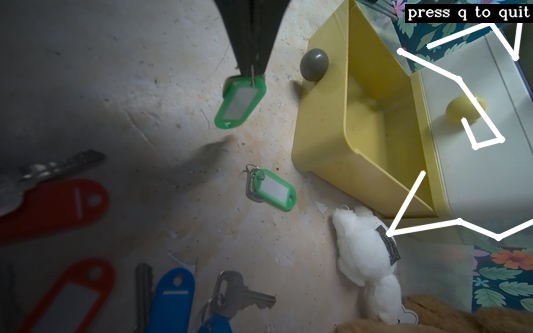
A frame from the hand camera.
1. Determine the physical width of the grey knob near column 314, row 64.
2.8 centimeters.
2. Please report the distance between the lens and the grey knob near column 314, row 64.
18.5 centimeters.
